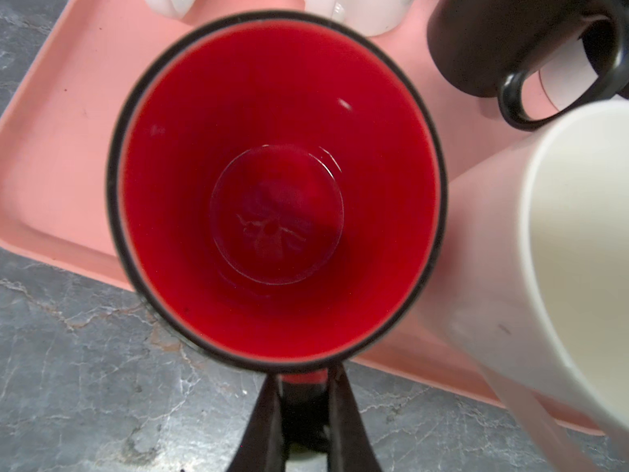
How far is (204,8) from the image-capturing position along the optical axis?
0.167 metres

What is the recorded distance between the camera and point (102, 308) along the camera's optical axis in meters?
0.140

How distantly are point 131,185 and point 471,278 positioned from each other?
9.4 centimetres

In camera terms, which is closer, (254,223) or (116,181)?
(116,181)

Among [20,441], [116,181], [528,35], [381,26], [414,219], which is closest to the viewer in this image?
[116,181]

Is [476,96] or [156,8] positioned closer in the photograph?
[156,8]

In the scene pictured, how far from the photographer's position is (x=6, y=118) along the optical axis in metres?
0.130

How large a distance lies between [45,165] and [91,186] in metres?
0.025

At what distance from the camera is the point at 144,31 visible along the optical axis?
0.520 feet

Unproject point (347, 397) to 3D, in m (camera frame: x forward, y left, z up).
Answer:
(0.080, -0.009, -0.043)

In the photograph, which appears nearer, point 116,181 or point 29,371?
point 116,181

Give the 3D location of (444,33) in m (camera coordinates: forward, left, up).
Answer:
(0.180, -0.086, 0.126)

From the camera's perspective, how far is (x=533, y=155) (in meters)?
0.070

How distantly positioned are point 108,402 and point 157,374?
0.025 meters

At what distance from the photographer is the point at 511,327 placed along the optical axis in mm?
73

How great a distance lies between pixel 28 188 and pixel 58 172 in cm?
1.6

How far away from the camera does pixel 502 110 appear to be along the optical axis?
17.8 centimetres

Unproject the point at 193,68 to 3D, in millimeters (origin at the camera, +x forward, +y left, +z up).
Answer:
(70, 32, 42)

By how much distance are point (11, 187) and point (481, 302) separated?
21.5cm

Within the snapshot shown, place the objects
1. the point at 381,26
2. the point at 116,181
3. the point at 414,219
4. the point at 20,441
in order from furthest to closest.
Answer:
the point at 381,26 > the point at 20,441 > the point at 414,219 > the point at 116,181

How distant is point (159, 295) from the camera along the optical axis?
64 mm

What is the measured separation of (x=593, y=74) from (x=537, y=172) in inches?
7.24

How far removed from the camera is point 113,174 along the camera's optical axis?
0.197ft
